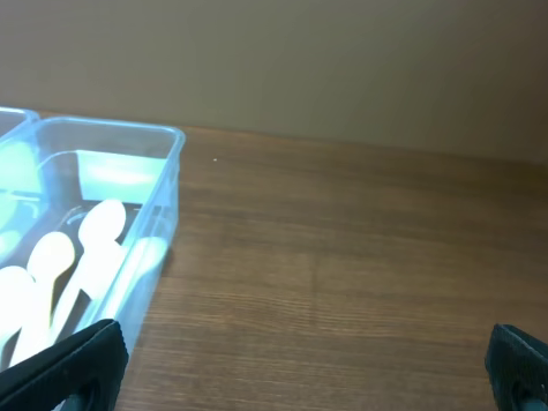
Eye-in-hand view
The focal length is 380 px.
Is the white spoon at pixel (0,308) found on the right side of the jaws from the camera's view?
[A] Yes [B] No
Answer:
[B]
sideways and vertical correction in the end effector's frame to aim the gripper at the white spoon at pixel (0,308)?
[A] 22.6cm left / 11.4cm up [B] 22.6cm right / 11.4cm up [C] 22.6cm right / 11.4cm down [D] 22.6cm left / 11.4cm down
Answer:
[D]
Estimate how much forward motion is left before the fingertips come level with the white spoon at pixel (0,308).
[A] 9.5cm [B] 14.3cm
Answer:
[B]
